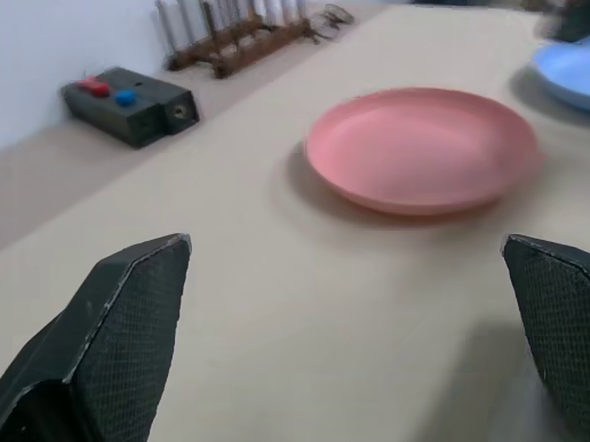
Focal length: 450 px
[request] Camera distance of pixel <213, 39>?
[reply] ~0.684m.
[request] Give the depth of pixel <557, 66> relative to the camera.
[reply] ~0.473m.
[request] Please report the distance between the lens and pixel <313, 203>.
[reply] ~0.361m.
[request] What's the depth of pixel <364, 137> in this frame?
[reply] ~0.420m.
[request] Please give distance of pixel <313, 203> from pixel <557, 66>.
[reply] ~0.332m.
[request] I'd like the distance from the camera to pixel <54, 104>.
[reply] ~0.591m.
